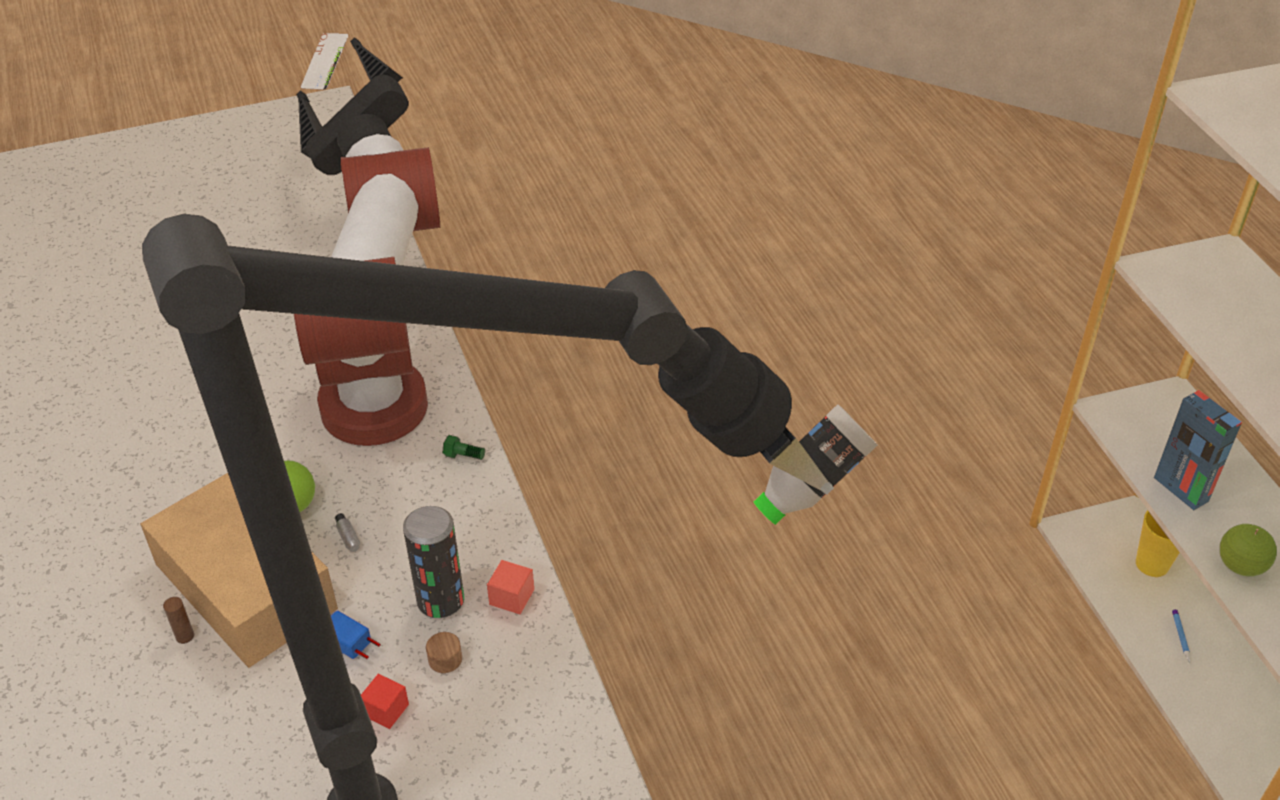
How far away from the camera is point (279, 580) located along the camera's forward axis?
1068mm

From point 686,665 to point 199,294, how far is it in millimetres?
1642

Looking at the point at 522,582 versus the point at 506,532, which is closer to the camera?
the point at 522,582

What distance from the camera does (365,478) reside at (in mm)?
1687

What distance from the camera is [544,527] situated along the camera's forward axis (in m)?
2.600

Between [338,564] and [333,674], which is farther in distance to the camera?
[338,564]

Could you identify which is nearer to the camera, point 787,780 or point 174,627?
point 174,627

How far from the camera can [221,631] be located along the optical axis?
4.918 feet

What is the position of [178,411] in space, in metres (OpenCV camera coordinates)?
(-0.585, 0.015, 1.771)

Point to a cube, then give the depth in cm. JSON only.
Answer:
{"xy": [510, 587], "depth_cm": 151.9}

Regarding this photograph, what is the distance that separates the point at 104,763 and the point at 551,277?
1.868 meters

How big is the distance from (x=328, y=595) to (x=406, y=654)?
0.109 meters

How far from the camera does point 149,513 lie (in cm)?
164.8

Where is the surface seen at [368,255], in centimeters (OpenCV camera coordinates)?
(-30.0, -16.0, 154.3)

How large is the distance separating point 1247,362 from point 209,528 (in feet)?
4.689

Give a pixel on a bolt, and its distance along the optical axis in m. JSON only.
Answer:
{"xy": [461, 448], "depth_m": 1.697}

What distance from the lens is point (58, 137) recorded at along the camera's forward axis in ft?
11.609

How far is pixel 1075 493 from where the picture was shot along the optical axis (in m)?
2.657

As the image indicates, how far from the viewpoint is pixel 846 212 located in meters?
3.299
